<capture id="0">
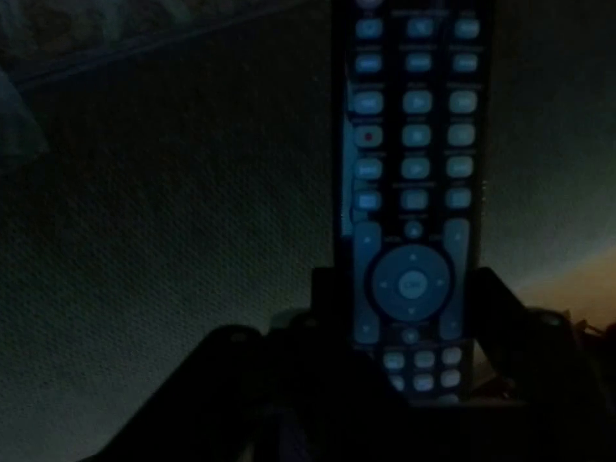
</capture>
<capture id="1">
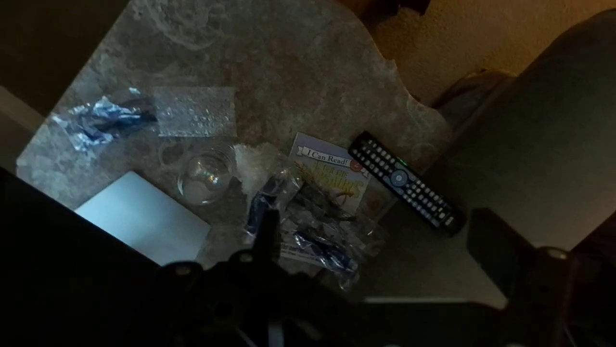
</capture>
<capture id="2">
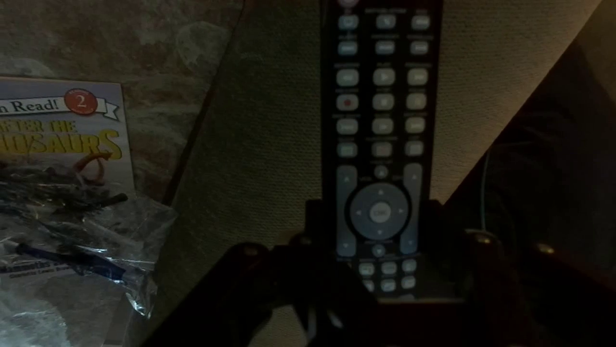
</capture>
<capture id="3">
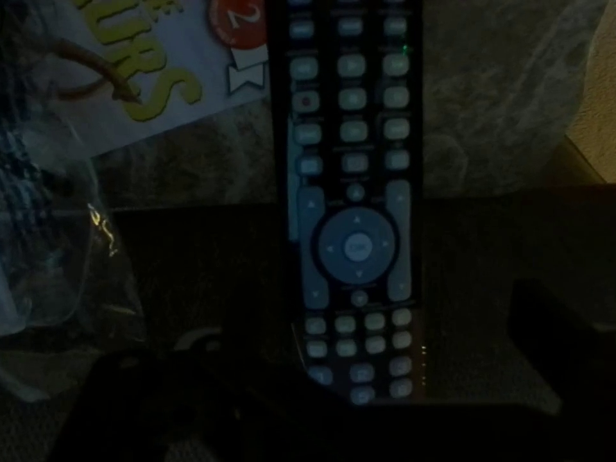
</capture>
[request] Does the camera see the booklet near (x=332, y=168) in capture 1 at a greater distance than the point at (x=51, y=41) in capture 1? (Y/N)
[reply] N
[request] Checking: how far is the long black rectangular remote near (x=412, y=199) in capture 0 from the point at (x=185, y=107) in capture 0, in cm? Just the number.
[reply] 14.1
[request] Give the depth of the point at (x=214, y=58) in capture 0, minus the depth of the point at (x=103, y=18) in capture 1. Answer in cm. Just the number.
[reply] -82.1
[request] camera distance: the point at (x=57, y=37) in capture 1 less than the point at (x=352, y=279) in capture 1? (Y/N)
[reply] N
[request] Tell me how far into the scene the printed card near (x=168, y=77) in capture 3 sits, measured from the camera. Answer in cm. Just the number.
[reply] 18.7
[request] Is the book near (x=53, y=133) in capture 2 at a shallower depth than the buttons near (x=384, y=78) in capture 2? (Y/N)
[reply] N
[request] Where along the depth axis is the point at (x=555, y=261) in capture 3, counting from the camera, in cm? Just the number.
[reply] 24.3
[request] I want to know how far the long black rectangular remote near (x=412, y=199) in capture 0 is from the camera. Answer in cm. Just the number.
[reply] 14.4
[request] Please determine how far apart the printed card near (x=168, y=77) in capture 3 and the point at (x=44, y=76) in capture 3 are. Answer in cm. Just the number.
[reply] 4.4
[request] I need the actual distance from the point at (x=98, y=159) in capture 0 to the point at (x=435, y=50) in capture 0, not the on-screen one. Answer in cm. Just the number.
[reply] 16.4
